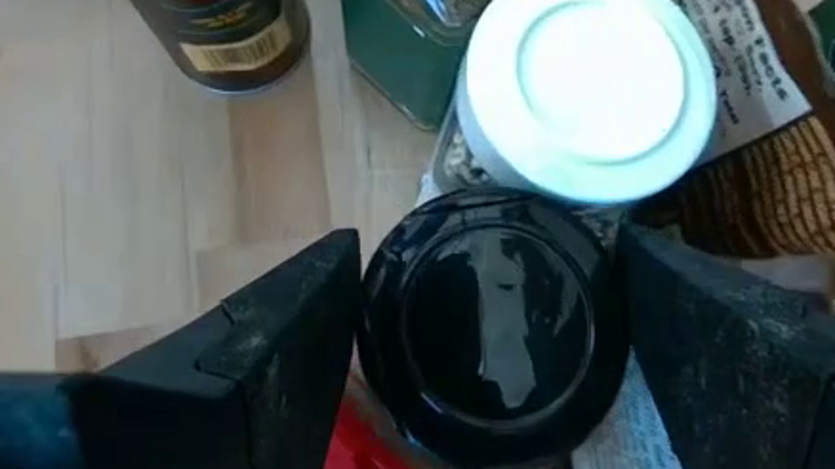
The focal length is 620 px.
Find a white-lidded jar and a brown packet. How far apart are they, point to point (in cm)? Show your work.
White-lidded jar: pixel (588, 90), depth ≈ 10.7 cm
Brown packet: pixel (799, 187), depth ≈ 11.2 cm
Gap in the image plane ≈ 4.4 cm
Depth gap = 11.2 - 10.7 = 0.5 cm
Distance = √(gap in the image plane² + depth gap²) = √(4.4² + 0.5²) = 4.4 cm
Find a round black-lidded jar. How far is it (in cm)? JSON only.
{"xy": [494, 328], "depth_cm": 9.5}
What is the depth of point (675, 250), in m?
0.090
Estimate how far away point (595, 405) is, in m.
0.093
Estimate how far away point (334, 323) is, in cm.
8.6
